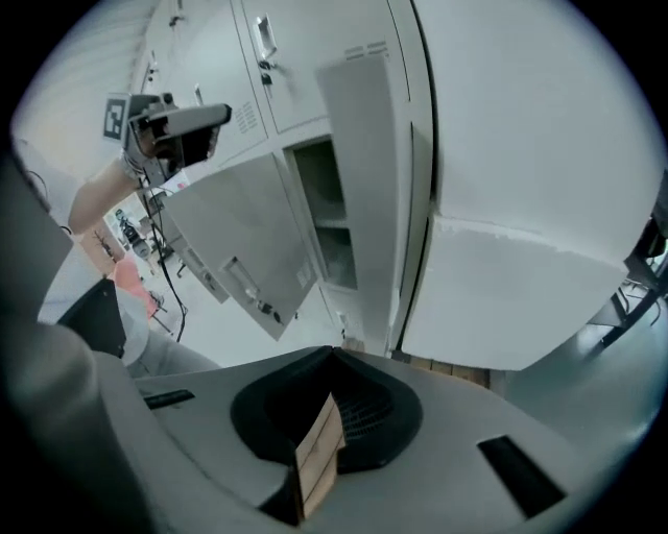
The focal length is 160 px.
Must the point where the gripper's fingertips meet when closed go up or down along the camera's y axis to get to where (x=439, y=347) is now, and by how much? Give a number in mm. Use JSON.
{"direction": "down", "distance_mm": 197}

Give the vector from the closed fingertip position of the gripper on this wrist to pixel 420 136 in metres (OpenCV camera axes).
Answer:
(0.136, -0.248, 0.071)

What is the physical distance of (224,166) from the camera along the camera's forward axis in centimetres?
37.8

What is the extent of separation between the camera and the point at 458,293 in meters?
0.26

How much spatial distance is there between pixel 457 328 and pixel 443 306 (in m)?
0.10

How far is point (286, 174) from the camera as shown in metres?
0.33

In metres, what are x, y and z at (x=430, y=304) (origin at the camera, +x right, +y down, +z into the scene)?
(0.216, 0.084, 0.315)

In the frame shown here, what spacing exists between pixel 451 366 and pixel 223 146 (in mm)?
1091

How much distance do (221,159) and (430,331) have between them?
0.78m

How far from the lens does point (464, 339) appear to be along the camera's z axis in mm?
331

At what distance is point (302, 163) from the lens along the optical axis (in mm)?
322

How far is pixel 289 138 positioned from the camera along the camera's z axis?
10.34 inches

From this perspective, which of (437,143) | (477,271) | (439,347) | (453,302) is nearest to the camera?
(437,143)

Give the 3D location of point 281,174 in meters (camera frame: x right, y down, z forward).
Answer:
(-0.123, -0.216, 0.329)

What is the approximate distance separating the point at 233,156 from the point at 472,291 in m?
0.66

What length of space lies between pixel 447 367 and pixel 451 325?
1.131ft

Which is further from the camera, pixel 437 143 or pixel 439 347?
pixel 439 347

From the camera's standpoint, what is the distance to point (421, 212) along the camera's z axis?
0.24 m

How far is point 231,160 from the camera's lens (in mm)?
353

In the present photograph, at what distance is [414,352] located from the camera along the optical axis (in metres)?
0.47

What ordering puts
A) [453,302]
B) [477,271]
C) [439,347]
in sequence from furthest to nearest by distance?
[439,347]
[453,302]
[477,271]

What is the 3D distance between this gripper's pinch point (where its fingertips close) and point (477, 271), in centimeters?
27.8

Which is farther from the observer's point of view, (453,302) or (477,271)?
(453,302)

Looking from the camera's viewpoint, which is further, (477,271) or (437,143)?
(477,271)

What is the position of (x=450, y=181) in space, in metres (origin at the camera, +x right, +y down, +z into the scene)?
(0.169, -0.123, 0.182)

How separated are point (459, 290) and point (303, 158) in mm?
436
